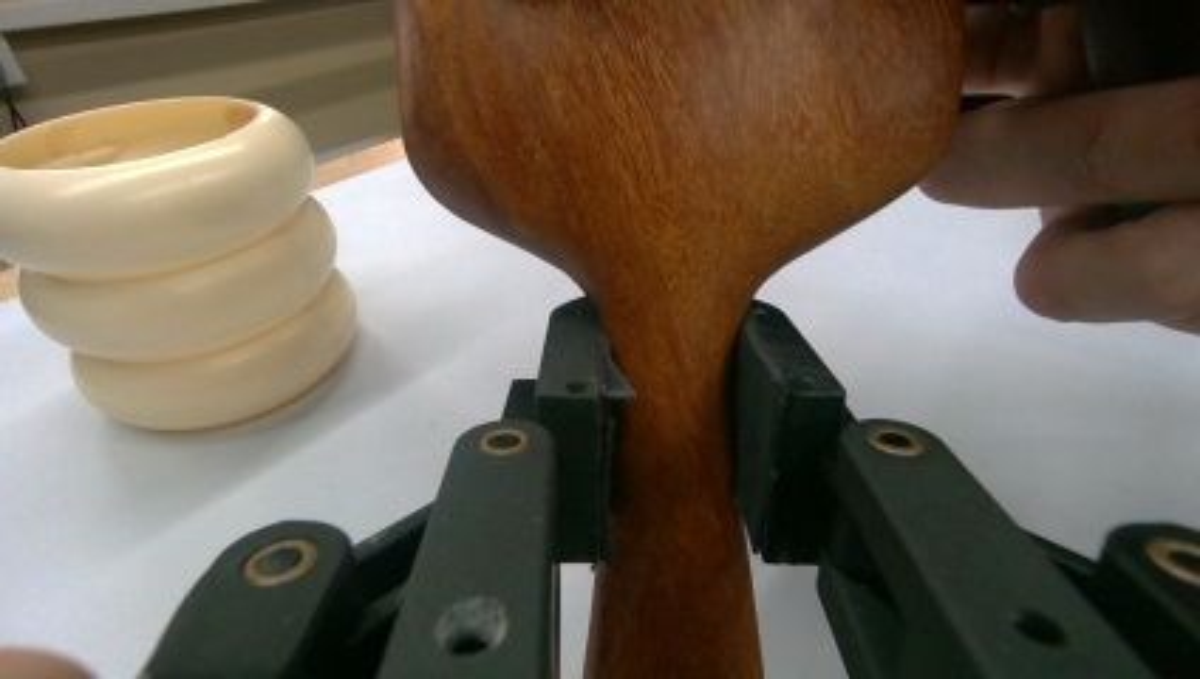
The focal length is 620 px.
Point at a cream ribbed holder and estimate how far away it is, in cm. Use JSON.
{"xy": [168, 239], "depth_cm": 18.7}
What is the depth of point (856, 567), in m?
0.07
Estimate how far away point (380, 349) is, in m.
0.28
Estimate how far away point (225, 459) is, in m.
0.22
